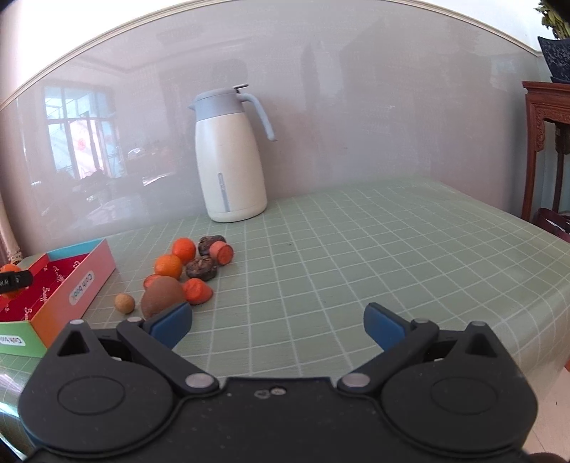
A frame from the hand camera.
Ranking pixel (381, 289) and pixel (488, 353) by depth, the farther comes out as pixel (381, 289).
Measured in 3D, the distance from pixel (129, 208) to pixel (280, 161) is 403 mm.
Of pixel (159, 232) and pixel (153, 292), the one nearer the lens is pixel (153, 292).
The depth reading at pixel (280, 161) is 601 mm.
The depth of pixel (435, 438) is 33 mm.
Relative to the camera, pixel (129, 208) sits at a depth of 606 mm.
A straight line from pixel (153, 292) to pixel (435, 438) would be 261 mm long.
